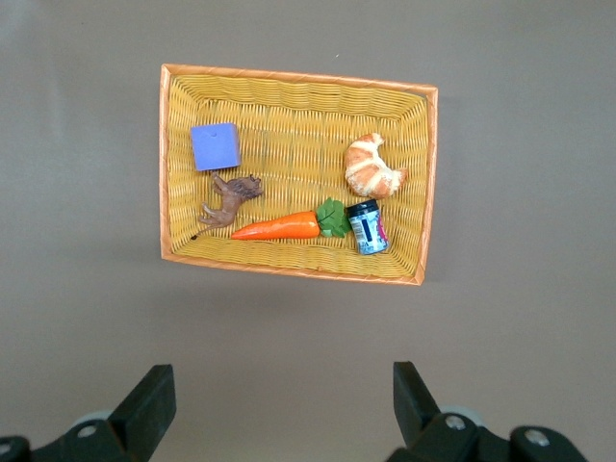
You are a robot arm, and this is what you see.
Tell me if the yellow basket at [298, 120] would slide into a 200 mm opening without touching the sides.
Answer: no
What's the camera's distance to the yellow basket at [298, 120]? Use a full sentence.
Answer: From where the picture was taken, the yellow basket at [298, 120] is about 58.5 cm away.
